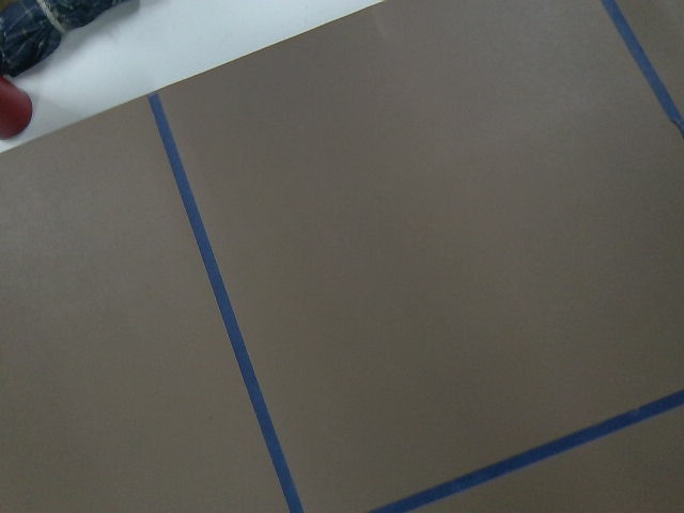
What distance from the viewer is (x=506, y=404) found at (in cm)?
37.9

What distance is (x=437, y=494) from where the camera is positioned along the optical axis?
373 mm

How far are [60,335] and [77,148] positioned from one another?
6.36 inches

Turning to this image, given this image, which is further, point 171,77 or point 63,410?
point 171,77

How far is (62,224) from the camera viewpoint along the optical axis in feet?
1.391

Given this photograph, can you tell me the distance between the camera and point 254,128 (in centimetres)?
42.6

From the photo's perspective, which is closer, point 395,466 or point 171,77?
point 395,466

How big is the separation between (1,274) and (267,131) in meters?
0.256

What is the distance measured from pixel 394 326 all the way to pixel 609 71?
0.919ft

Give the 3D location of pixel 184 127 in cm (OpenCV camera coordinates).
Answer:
(-13.7, -11.4, 42.9)

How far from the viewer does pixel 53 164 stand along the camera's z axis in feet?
1.420

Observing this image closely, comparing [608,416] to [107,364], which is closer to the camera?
[608,416]

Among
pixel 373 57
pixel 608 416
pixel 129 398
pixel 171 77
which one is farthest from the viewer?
pixel 171 77

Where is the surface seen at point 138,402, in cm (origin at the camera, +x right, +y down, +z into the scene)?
(-16.3, 11.4, 39.7)

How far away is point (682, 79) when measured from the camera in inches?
16.15

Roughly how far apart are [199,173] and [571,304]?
0.321 meters

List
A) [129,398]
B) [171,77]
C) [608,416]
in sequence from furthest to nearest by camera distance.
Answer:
1. [171,77]
2. [129,398]
3. [608,416]

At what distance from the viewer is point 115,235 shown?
41.9 centimetres

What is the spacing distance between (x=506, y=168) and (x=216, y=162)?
242 mm

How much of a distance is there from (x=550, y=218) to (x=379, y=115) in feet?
0.537

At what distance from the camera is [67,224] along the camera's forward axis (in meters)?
0.424

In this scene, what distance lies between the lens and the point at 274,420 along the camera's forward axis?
15.28 inches

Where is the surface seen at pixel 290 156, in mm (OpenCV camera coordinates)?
(-44, -87, 420)
